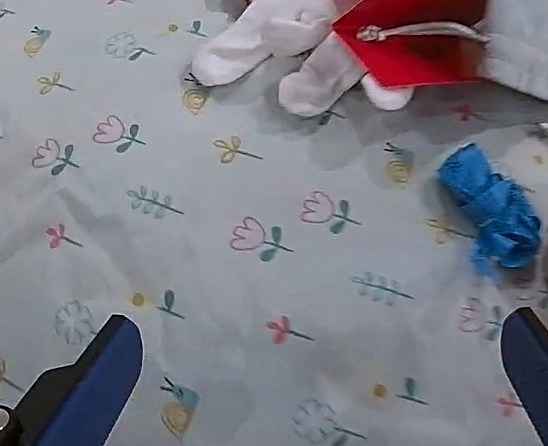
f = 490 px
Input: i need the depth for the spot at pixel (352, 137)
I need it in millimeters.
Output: 212 millimeters or so.
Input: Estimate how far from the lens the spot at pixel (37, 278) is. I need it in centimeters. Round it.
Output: About 18 centimeters.
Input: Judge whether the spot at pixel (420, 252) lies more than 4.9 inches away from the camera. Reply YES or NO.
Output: YES
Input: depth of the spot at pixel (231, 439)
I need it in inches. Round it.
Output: About 6 inches from the camera.
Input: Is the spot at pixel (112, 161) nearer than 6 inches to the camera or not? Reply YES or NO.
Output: NO
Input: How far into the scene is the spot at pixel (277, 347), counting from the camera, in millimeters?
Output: About 178 millimeters from the camera.
